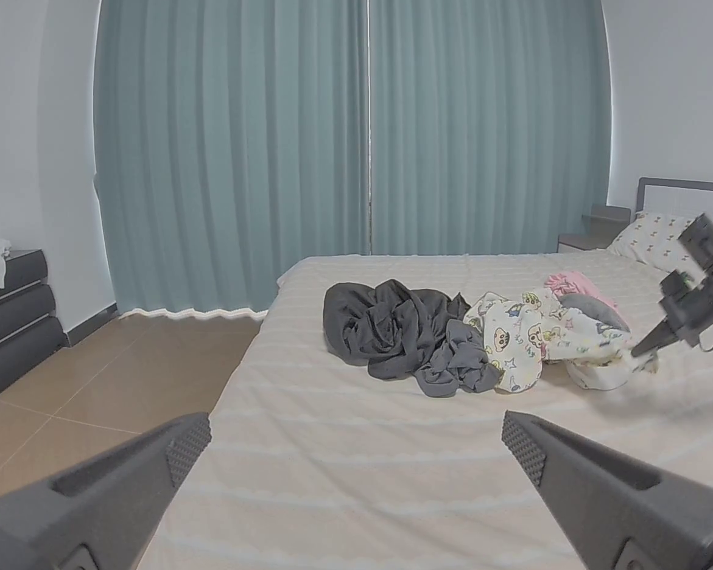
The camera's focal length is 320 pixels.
the spot at <129, 158> depth (from camera) (metres): 1.54
deeper of the spot at <470, 108> and the spot at <377, 308>: spot at <470, 108>
the spot at <256, 497> observed depth (metres): 0.33
point-to-point distance the spot at <133, 137>–the spot at <123, 187> (metres): 0.30
depth to the spot at <123, 187> (metres): 1.59
